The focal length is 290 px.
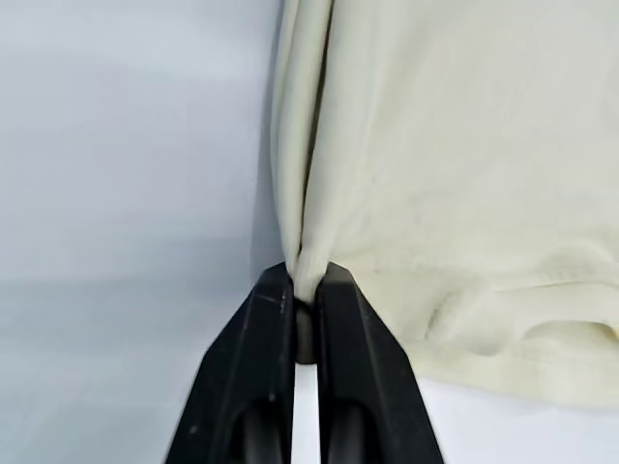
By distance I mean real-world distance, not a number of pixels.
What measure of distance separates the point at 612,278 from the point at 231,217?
17.0 cm

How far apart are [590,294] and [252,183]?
0.15 metres

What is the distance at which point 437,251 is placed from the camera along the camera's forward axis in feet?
0.34

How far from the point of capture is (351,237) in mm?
93

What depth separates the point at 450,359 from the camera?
113 mm

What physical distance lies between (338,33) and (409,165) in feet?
0.14

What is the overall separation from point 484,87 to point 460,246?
54 millimetres

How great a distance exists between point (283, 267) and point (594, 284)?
145 mm

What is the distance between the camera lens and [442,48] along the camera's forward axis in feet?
0.29

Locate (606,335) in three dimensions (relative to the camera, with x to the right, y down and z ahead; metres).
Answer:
(0.138, 0.040, 0.133)

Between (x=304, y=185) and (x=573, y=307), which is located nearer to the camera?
(x=304, y=185)

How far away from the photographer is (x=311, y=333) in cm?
7.6

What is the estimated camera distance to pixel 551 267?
0.408 feet

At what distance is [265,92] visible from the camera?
82 mm

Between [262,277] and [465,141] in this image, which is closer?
[262,277]

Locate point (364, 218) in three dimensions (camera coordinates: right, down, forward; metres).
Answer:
(0.017, -0.009, 0.092)

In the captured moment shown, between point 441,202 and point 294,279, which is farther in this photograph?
point 441,202

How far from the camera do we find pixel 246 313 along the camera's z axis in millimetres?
67

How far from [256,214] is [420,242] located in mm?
56

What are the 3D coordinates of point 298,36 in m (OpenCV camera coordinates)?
(-0.003, -0.055, 0.076)

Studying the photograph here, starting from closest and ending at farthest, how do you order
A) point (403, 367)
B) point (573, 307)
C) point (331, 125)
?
point (403, 367) → point (331, 125) → point (573, 307)

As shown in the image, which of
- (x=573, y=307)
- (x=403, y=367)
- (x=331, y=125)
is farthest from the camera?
(x=573, y=307)

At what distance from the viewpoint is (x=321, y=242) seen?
79mm
